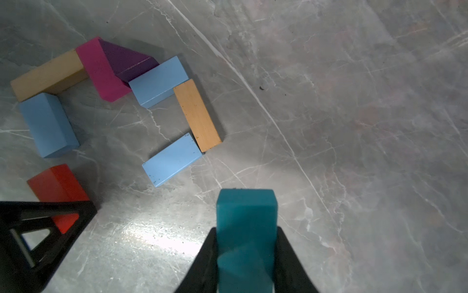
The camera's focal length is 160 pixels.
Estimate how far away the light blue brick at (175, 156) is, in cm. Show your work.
Physical size ~ 6.1 cm
Edge pixels: (148, 176), (195, 143)
Apparent size = sqrt((195 - 148)**2 + (176 - 143)**2) = 57 px
Depth = focal length * physical size / apparent size = 160 * 6.1 / 57 = 17.1 cm
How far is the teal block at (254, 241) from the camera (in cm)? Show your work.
Physical size ~ 2.8 cm
Edge pixels: (217, 241), (275, 241)
Apparent size = 275 - 217 = 58 px
Depth = focal length * physical size / apparent size = 160 * 2.8 / 58 = 7.7 cm
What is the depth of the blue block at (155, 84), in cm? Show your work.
Physical size ~ 6.1 cm
Edge pixels: (135, 96), (184, 69)
Apparent size = sqrt((184 - 135)**2 + (96 - 69)**2) = 56 px
Depth = focal length * physical size / apparent size = 160 * 6.1 / 56 = 17.4 cm
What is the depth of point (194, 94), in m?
0.19
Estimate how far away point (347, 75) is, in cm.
20.9
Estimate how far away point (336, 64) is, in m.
0.21
